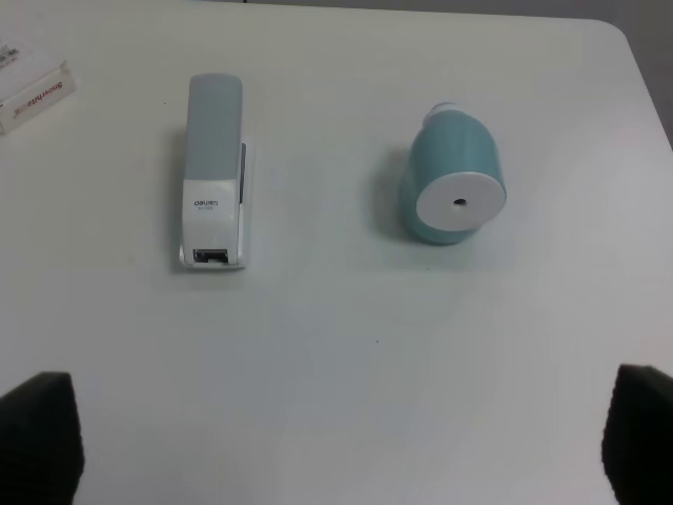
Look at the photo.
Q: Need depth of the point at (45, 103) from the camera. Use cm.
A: 53.9 centimeters.
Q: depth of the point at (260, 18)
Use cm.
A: 64.2 centimeters.
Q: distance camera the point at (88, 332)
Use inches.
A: 16.7 inches.
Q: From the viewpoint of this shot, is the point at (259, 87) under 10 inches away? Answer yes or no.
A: No.
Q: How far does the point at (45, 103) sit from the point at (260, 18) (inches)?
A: 8.9 inches.
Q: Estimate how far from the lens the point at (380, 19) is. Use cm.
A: 65.0 centimeters.
